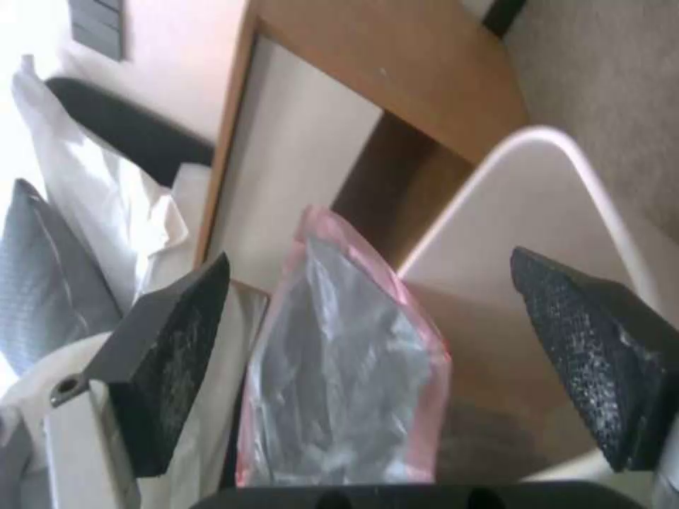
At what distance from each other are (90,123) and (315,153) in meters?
0.631

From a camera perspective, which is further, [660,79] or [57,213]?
[57,213]

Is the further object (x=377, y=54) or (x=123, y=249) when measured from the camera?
(x=123, y=249)

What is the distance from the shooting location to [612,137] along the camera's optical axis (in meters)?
0.432

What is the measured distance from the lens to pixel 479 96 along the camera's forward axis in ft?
1.649

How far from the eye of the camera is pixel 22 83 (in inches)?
27.17

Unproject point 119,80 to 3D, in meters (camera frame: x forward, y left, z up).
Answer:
(0.743, 0.485, 0.285)

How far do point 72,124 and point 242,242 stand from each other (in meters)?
0.510

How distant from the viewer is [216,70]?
0.719m

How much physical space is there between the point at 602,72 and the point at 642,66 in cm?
4.8

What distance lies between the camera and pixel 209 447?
0.560 meters

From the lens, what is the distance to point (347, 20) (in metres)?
0.408

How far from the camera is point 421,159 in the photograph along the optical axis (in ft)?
2.300

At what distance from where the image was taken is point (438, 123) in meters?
0.416

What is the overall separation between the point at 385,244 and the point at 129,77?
62.2 centimetres

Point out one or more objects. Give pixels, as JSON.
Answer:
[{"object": "bag", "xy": [339, 368]}]

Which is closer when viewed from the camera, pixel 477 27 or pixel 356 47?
pixel 356 47

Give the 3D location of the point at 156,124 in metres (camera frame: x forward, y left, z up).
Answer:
(0.800, 0.432, 0.230)
